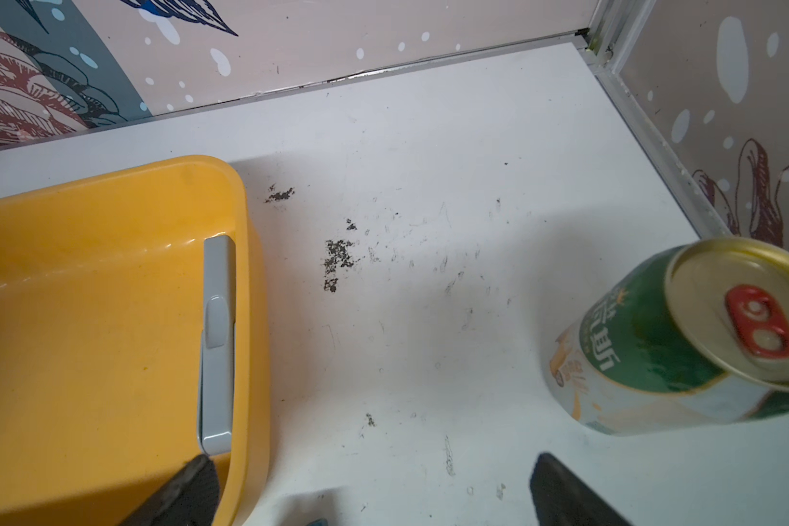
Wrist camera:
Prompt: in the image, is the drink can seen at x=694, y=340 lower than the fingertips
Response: No.

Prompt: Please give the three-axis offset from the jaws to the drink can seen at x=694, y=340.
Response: Right by 108 mm, up by 23 mm and forward by 29 mm.

